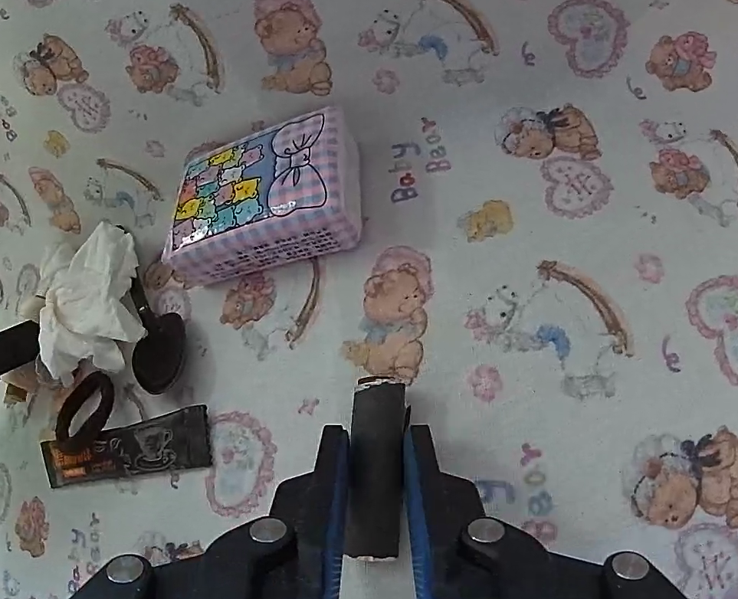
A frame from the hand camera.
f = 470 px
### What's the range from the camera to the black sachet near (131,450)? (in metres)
0.155 m from the camera.

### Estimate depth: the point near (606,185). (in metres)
Around 0.147 m.

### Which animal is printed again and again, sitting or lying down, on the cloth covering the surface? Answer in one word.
Bear

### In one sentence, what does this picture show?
A gripper holds a dark cylindrical object over a pale cloth, with a pastel pack and a small pile that includes a crumpled white tissue, a black spoon and a dark sachet lying nearby.

